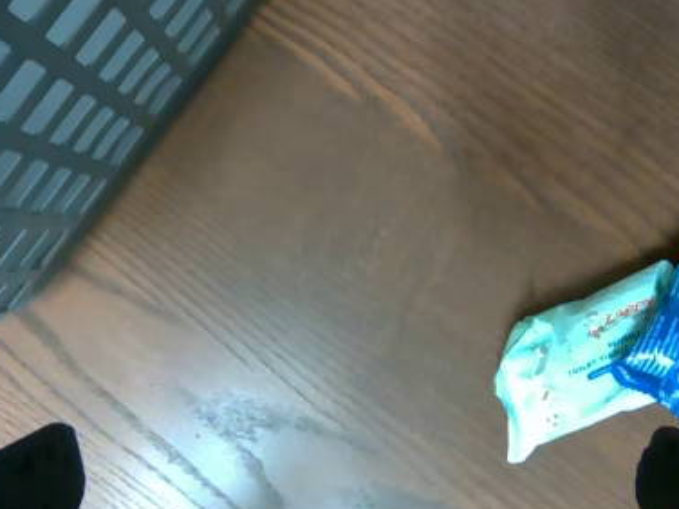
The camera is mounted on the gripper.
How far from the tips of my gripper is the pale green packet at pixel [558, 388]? 261 millimetres
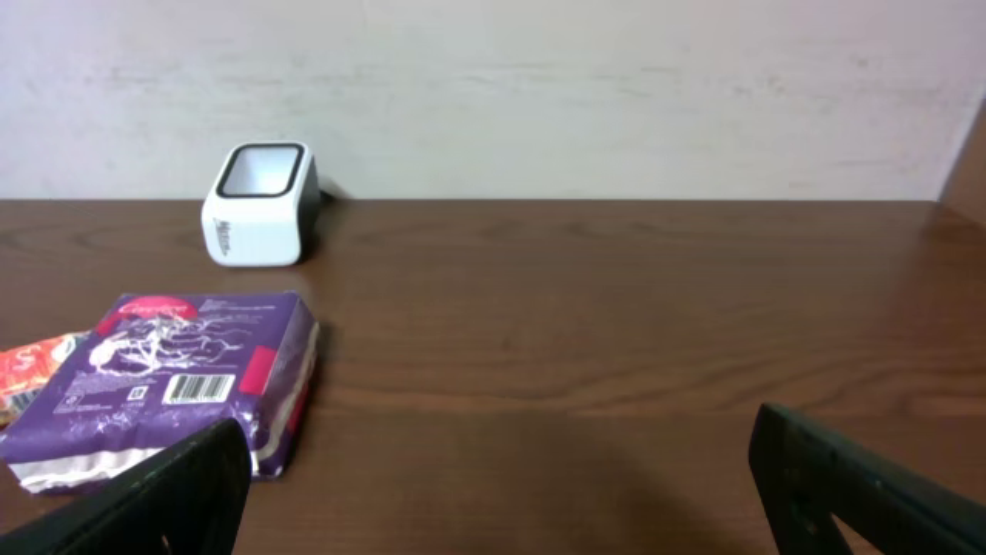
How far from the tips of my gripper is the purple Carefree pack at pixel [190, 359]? 242 millimetres
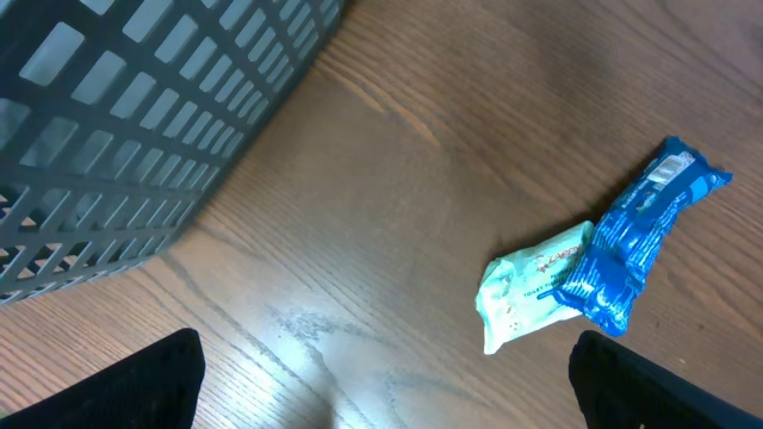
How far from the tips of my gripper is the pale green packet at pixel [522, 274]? 266 millimetres
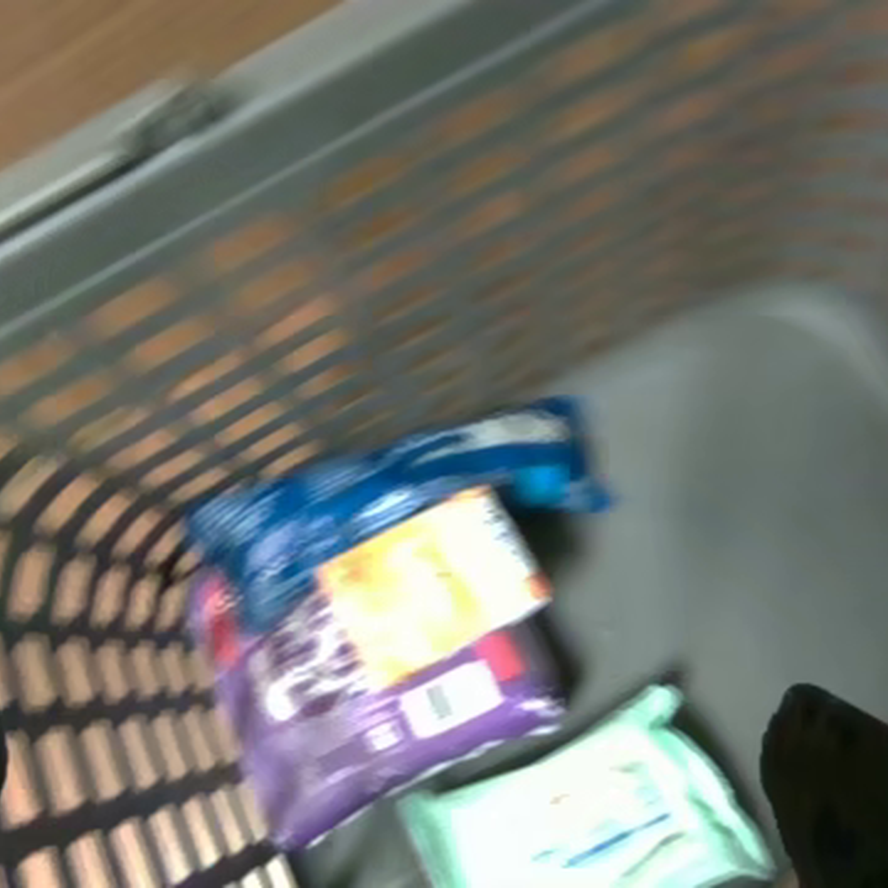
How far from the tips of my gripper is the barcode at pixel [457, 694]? 236 millimetres
